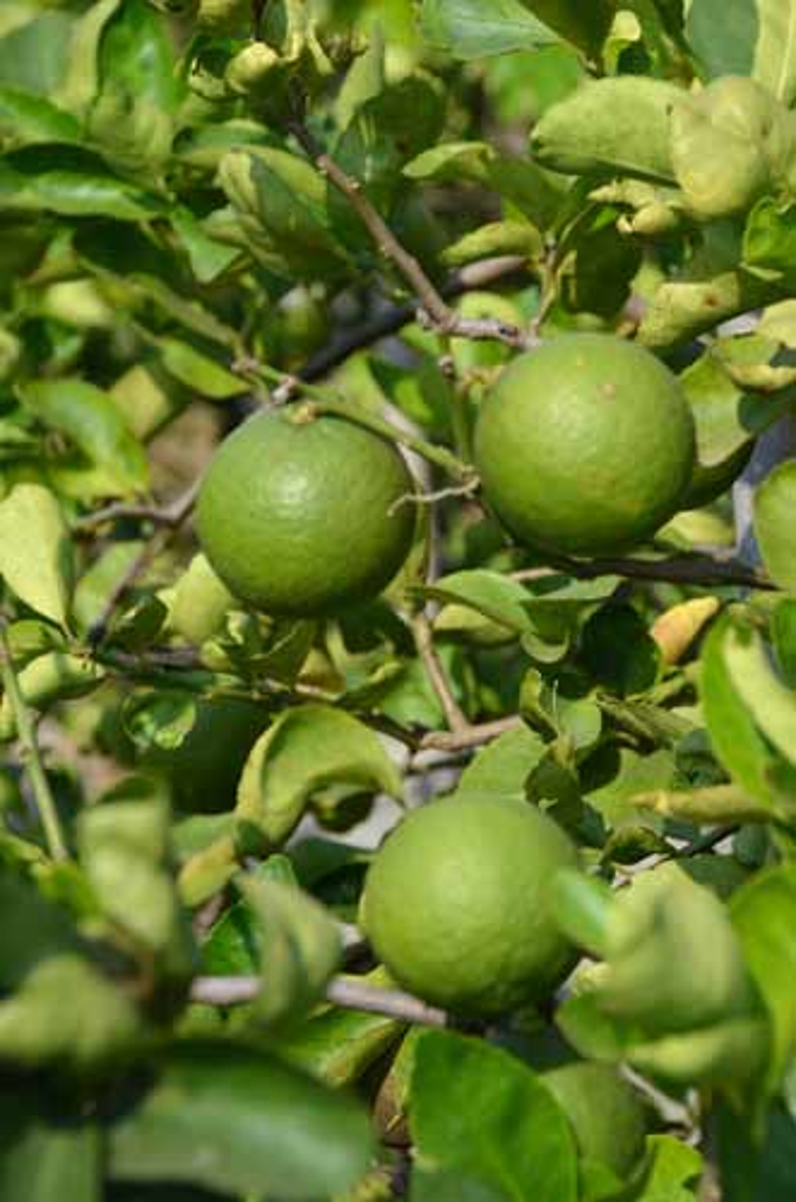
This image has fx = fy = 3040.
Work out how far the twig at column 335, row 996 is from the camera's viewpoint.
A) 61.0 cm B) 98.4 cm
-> A) 61.0 cm
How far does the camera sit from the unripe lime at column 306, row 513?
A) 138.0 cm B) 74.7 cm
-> B) 74.7 cm
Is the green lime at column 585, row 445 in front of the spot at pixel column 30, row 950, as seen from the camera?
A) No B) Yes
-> A) No
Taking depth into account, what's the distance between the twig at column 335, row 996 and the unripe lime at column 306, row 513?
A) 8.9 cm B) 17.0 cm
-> B) 17.0 cm
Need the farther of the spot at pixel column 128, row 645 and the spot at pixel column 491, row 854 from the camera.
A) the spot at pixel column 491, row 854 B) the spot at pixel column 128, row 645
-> B) the spot at pixel column 128, row 645
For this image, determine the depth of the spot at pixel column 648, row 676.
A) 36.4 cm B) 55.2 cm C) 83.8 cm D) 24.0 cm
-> C) 83.8 cm
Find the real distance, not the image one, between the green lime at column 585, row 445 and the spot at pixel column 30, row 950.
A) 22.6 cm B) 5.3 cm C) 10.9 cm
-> A) 22.6 cm
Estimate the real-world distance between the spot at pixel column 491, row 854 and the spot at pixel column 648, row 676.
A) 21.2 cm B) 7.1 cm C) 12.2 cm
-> A) 21.2 cm
